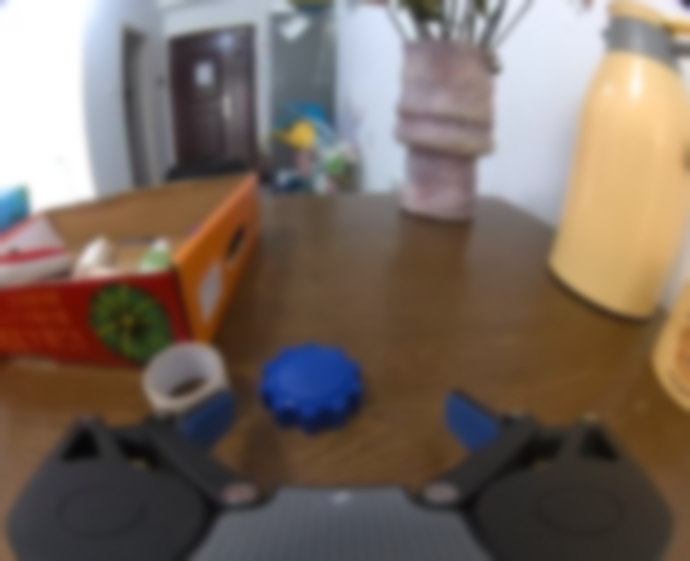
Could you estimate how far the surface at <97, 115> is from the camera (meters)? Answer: The camera sees the surface at <97, 115> at a depth of 2.034 m.
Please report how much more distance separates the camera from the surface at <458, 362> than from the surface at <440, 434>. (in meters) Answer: The distance from the camera to the surface at <458, 362> exceeds that to the surface at <440, 434> by 0.047 m.
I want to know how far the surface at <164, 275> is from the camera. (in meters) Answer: The surface at <164, 275> lies at roughly 0.155 m from the camera.
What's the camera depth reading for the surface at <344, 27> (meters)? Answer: The distance between the camera and the surface at <344, 27> comes out to 2.029 m.
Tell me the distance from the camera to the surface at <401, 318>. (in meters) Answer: The photo places the surface at <401, 318> at a depth of 0.245 m.
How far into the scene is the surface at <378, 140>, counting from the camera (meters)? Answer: Looking through the camera, the surface at <378, 140> is about 1.590 m away.
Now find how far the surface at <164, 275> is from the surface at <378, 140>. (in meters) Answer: The estimated distance from the surface at <164, 275> to the surface at <378, 140> is 1.613 m.
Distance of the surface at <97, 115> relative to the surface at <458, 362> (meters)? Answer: The distance separating the surface at <458, 362> and the surface at <97, 115> is roughly 3.155 m.
